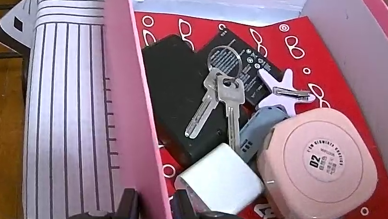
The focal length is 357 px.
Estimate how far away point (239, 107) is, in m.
0.257
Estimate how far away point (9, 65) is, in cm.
108.4
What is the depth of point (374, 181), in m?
0.195
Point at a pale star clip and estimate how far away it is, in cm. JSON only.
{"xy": [281, 85], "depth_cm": 27.7}
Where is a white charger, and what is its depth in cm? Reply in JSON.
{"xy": [219, 178], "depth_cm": 21.9}
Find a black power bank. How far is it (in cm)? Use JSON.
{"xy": [181, 97], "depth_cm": 25.0}
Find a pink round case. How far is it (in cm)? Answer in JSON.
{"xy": [319, 168], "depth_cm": 20.2}
